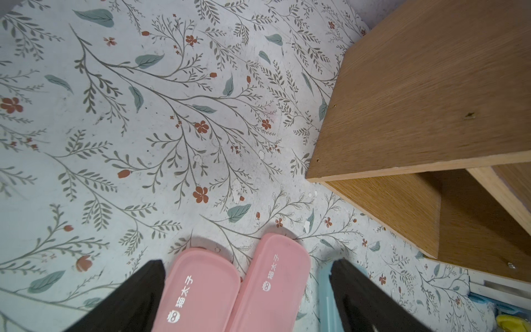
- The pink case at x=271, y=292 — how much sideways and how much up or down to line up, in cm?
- 2.1 centimetres right and 12.6 centimetres down
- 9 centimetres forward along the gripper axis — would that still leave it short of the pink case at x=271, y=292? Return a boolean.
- false
